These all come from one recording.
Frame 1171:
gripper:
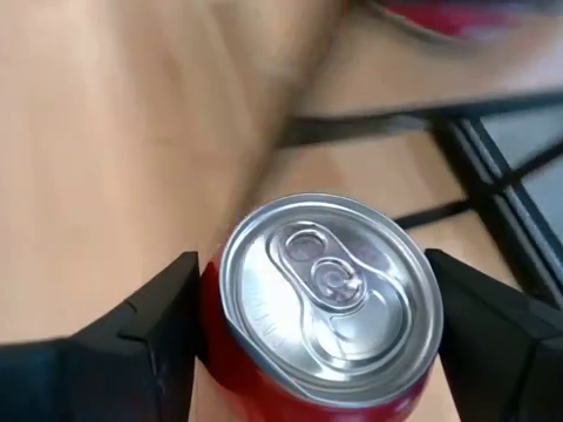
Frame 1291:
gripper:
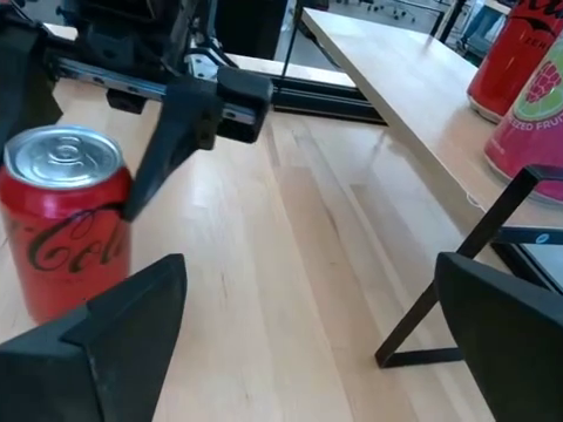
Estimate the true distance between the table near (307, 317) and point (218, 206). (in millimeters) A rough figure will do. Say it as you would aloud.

One hundred thirty-nine millimetres.

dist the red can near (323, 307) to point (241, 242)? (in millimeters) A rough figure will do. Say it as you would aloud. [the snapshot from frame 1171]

Twenty-four millimetres.

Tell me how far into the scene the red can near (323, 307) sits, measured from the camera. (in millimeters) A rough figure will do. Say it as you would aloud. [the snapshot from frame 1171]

Eighty-three millimetres.

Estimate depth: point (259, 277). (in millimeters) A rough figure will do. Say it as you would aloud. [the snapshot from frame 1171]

Eighty-four millimetres.

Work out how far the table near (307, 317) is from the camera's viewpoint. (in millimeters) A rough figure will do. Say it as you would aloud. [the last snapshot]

Three hundred two millimetres.

